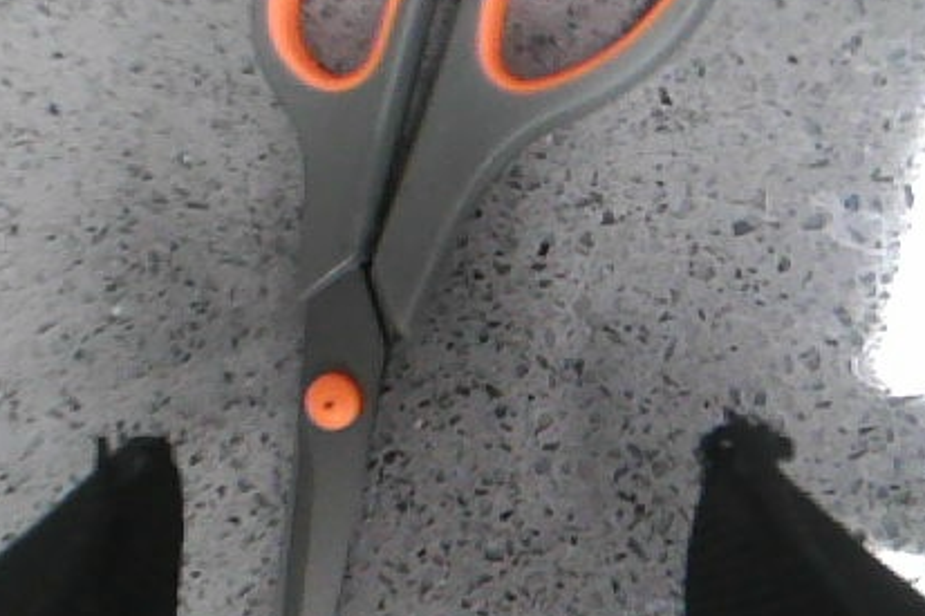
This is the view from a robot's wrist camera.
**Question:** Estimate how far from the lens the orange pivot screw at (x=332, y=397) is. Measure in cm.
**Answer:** I'd say 19.6 cm.

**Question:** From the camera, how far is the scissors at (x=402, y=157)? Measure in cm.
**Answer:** The scissors at (x=402, y=157) sits about 19.7 cm away.

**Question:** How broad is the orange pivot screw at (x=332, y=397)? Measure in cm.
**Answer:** Something like 1.0 cm.

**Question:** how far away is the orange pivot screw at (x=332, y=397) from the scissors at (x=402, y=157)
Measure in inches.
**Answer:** They're about 1.7 in apart.

